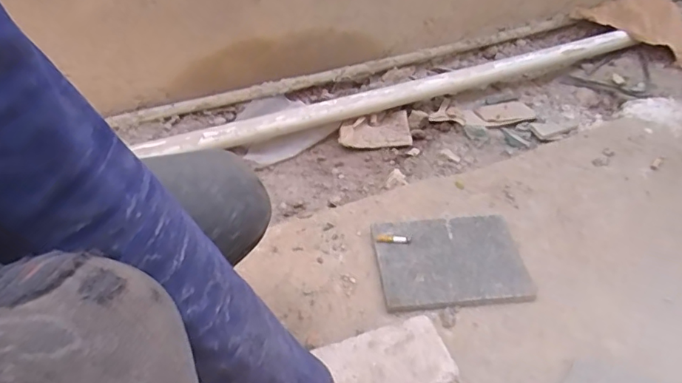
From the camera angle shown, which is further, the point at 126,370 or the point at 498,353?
the point at 498,353

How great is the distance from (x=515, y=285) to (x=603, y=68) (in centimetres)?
83.0

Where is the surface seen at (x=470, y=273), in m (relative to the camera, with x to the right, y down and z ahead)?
(0.185, 0.118, 0.741)

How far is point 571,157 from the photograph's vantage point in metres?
0.949

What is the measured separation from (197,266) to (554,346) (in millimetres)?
541

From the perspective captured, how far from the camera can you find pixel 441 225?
80.0 centimetres

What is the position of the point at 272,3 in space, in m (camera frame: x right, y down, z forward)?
(-0.143, -0.393, 1.083)

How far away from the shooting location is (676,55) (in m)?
1.258

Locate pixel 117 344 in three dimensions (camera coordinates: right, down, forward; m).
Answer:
(-0.076, 0.052, 0.177)

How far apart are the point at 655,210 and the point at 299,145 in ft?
2.251

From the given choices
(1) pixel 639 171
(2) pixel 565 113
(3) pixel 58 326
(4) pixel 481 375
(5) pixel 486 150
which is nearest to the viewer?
(3) pixel 58 326

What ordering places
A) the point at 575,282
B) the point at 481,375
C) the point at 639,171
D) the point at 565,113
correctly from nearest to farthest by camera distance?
the point at 481,375, the point at 575,282, the point at 639,171, the point at 565,113

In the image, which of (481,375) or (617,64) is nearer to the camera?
(481,375)

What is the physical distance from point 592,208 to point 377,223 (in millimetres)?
360

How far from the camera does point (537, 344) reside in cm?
66.7

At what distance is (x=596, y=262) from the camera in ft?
2.502

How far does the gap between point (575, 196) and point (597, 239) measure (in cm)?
10.6

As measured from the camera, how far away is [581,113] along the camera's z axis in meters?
1.219

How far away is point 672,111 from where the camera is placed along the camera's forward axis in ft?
3.694

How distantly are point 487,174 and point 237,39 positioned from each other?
1.909ft

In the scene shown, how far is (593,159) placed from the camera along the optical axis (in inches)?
37.32

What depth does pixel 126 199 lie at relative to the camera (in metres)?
0.259

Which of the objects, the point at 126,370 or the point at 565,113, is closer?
the point at 126,370
